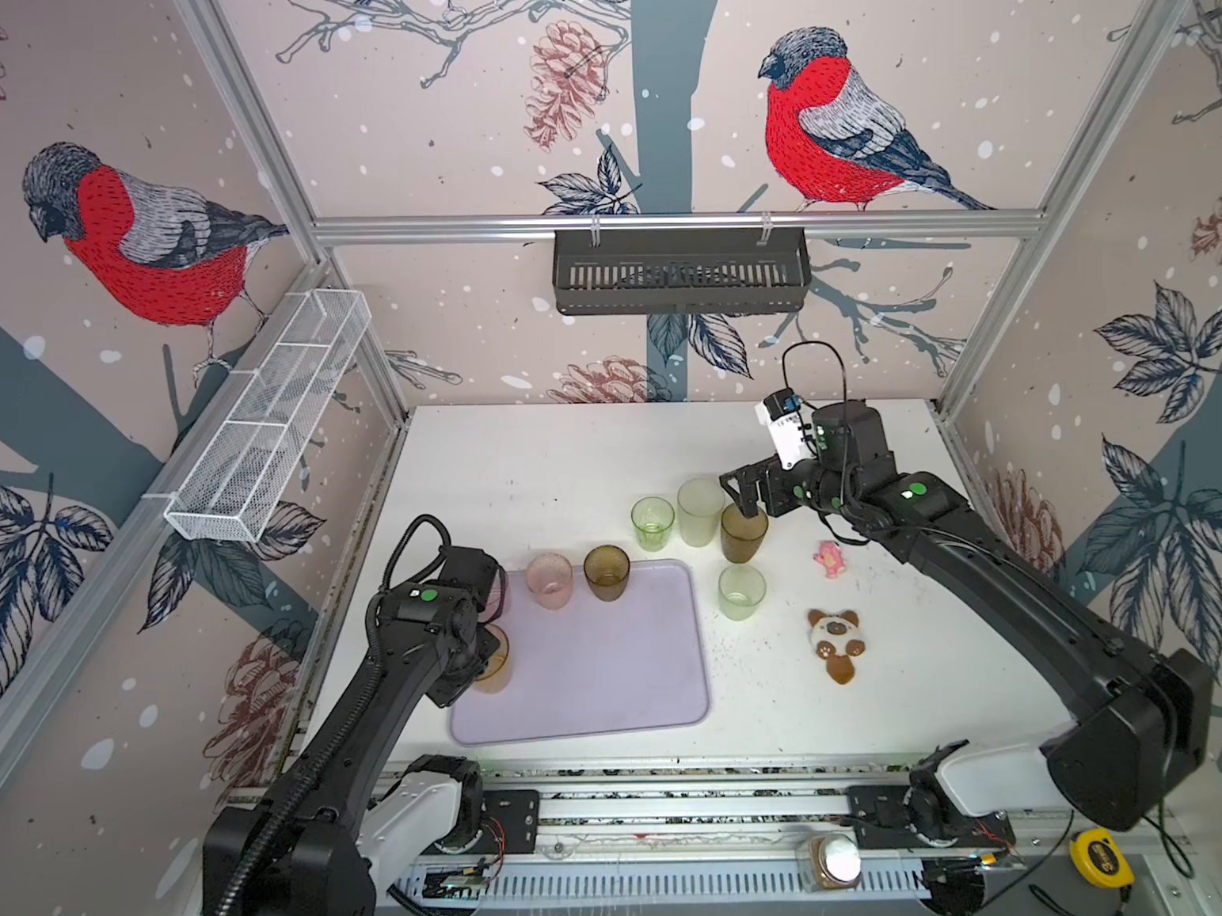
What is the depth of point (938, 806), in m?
0.65
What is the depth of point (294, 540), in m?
0.93
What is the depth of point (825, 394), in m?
1.25
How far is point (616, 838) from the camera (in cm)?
73.3
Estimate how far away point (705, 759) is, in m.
0.81
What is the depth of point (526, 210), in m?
0.94
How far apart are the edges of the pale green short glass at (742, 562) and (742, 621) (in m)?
0.09
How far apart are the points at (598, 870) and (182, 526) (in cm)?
63.8
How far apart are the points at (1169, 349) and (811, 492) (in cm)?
50.1
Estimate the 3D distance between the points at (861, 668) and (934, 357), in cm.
66.4
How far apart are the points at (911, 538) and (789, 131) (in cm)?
65.6
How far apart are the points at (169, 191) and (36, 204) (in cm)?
17.1
